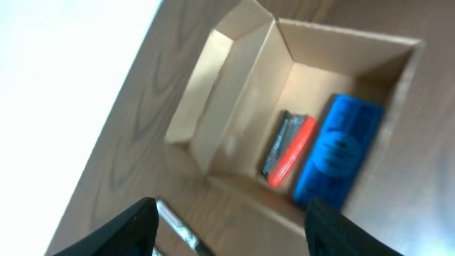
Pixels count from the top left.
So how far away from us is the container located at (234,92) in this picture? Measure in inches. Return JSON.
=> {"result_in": 10.8}
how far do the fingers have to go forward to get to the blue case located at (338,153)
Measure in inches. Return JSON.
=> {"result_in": 6.0}
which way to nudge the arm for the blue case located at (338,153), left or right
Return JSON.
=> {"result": "right"}
